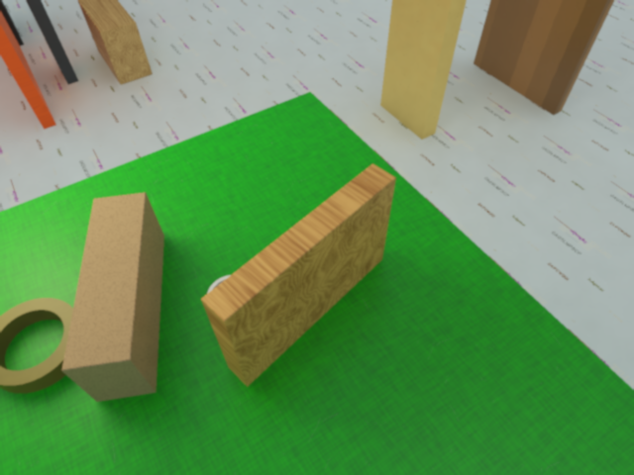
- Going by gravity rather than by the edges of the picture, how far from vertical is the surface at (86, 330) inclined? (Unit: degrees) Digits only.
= 90
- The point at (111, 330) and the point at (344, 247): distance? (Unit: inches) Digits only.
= 10.0
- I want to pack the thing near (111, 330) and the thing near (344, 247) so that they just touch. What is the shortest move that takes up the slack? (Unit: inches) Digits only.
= 3.2
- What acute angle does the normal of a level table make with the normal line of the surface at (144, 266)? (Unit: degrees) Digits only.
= 89
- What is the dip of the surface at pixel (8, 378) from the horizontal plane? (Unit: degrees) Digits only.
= 0
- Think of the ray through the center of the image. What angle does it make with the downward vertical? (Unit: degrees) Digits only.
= 38
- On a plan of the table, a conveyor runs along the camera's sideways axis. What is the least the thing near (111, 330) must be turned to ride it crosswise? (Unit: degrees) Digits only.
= 8
